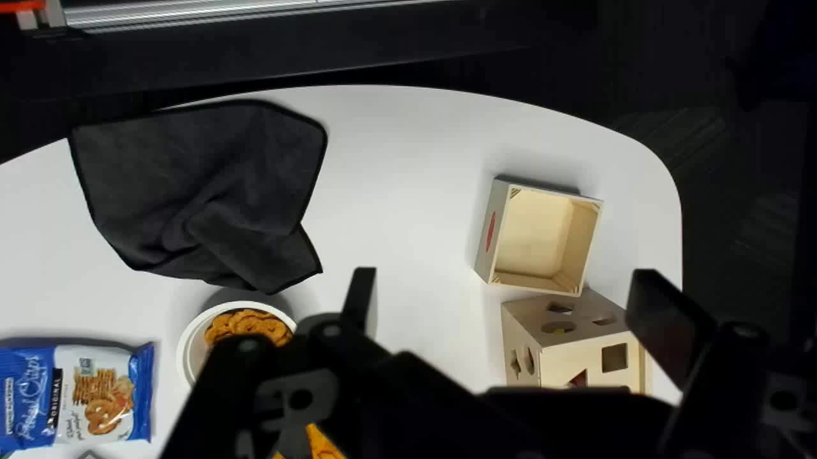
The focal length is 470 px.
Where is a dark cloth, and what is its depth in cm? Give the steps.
Position in the image: (196, 173)
Opposite edges: (83, 190), (308, 198)
Size in the image = √((308 − 83)² + (198 − 190)²) = 225 px
True size ≈ 26.0 cm
Distance from the camera = focal length × true size / size in the image = 470 × 26.0 / 225 = 54.3 cm
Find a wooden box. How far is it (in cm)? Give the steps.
Position in the image: (540, 220)
Opposite edges: (482, 229), (589, 250)
Size in the image = √((589 − 482)² + (250 − 229)²) = 109 px
True size ≈ 14.3 cm
Distance from the camera = focal length × true size / size in the image = 470 × 14.3 / 109 = 61.7 cm
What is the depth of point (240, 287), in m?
0.597
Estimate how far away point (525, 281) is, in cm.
63.7
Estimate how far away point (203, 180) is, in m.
0.563
